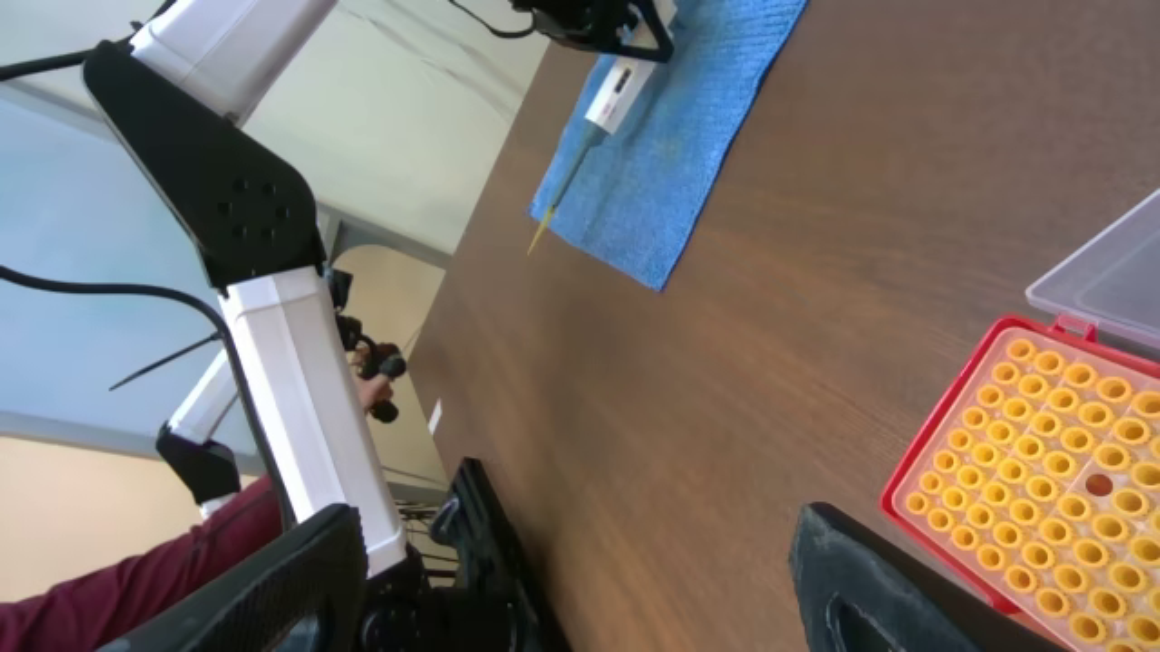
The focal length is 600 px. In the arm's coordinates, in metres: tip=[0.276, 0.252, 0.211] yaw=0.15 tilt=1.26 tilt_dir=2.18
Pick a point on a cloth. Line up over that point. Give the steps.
Cloth: at (698, 134)
Spot straight below the gripper: (1091, 626)
Error right in the image ≈ -0.135 m
Error up in the image ≈ 0.361 m
Image right, in the arm's axes = (cos(yaw), sin(yaw)) = (cos(0.15), sin(0.15)) = (0.989, 0.149)
Image up, in the arm's axes = (-sin(yaw), cos(yaw)) = (-0.149, 0.989)
Move = error right × image right + error up × image up = -0.135 × (0.989, 0.149) + 0.361 × (-0.149, 0.989) = (-0.187, 0.337) m
Goal = tip + move = (0.276, 0.252) + (-0.187, 0.337) = (0.089, 0.589) m
Distance to move = √((-0.187)² + 0.337²) = 0.385 m
Already lined up (within 0.02 m)? 0.385 ≥ 0.02, so no
